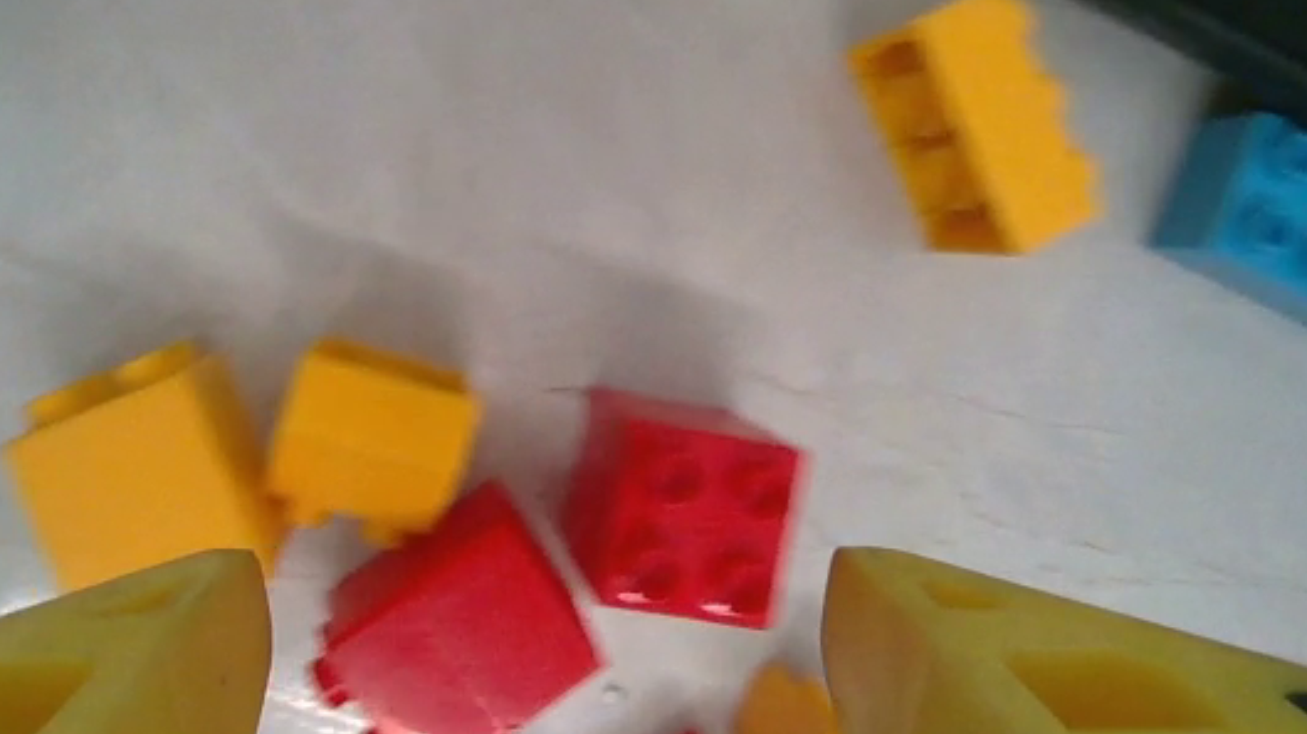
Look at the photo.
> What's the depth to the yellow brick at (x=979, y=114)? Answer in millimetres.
about 176 mm
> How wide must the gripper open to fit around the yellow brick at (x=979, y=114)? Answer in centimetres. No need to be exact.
about 3 cm
